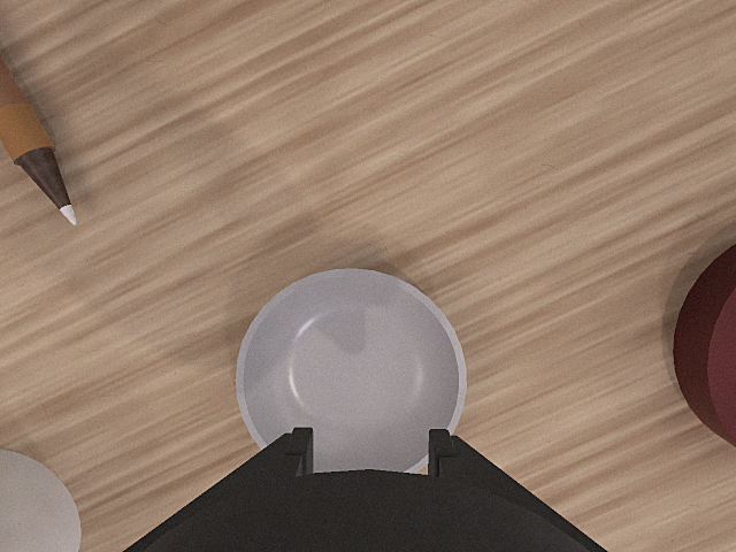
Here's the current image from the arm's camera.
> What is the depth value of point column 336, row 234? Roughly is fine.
23 centimetres
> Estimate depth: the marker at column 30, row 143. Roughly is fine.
21 centimetres
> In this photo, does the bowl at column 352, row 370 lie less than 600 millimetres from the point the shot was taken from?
Yep
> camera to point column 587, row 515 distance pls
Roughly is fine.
24 centimetres
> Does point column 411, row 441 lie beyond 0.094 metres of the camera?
Yep
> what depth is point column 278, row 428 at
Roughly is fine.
22 centimetres
